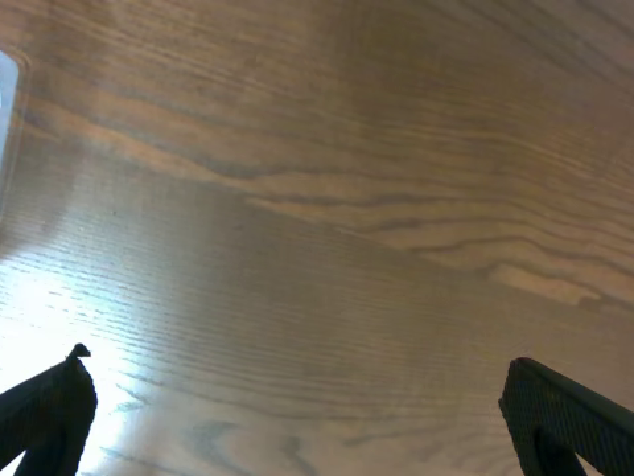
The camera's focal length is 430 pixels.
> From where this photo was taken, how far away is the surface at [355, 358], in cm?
37.0 cm.
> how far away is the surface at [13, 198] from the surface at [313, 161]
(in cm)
22.2 cm.
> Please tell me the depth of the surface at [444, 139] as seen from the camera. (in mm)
361 mm.
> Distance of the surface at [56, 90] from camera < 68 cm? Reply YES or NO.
YES.
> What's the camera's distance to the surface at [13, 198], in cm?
29.5 cm.
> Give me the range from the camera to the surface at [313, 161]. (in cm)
33.9 cm.
